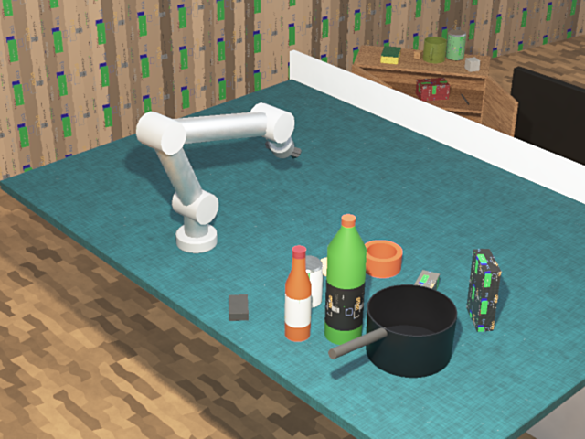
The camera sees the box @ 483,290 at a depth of 2.39 meters.
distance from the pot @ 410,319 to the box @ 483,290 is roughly 0.18 meters
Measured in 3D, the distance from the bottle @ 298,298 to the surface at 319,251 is 0.42 meters.
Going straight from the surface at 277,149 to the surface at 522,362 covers 0.89 meters.
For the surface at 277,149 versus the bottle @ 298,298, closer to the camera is the bottle @ 298,298.
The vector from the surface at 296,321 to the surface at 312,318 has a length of 0.11 meters.
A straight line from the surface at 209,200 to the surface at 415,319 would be 0.62 meters long.
